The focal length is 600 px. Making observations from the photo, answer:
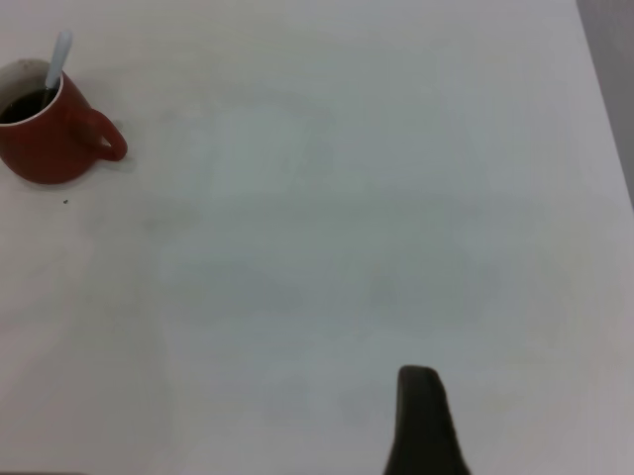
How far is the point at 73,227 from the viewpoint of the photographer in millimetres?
554

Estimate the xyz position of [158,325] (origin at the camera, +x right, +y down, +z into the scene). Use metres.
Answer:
(-0.128, 0.069, 0.505)

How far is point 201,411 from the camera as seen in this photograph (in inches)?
18.41

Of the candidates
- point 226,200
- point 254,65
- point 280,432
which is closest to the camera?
point 280,432

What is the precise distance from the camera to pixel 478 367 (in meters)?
0.479

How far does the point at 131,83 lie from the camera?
2.100 feet

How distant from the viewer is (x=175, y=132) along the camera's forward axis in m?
0.606

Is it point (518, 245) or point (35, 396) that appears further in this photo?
point (518, 245)

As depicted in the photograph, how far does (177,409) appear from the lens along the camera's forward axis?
469 mm

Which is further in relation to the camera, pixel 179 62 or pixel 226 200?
pixel 179 62

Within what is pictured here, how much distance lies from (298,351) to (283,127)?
0.776 feet

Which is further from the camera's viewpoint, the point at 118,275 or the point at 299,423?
the point at 118,275

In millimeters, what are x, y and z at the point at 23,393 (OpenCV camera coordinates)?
(-227, 119, 478)

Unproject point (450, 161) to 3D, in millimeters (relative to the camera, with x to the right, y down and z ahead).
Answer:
(133, -78, 580)

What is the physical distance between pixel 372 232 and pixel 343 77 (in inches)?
7.50

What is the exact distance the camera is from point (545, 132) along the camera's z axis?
594 millimetres

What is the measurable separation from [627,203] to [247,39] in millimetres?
421

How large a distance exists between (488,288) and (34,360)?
37.9 cm

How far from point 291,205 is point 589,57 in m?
0.362

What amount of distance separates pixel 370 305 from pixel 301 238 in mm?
89

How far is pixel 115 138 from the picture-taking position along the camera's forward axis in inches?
21.86

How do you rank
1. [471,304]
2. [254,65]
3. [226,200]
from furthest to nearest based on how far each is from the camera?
[254,65], [226,200], [471,304]

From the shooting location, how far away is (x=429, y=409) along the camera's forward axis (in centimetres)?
10.6
